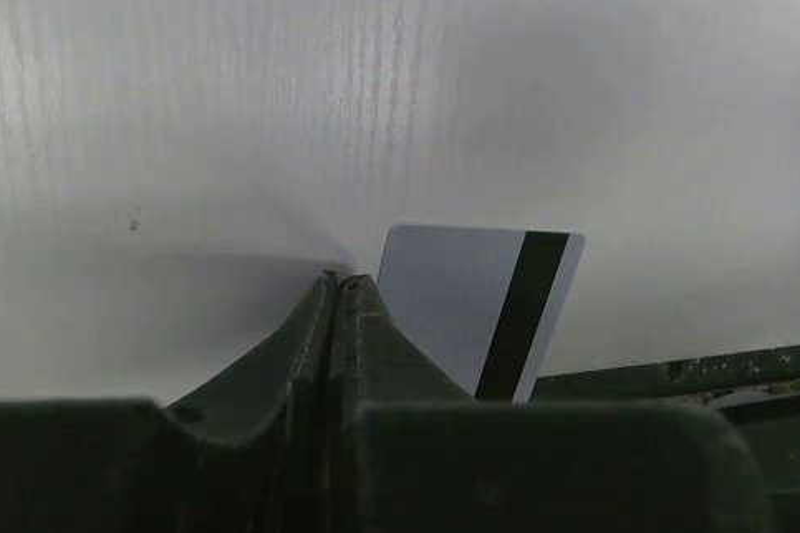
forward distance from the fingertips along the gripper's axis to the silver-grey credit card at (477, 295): 0.6 cm
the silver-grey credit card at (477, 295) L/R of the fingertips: Right
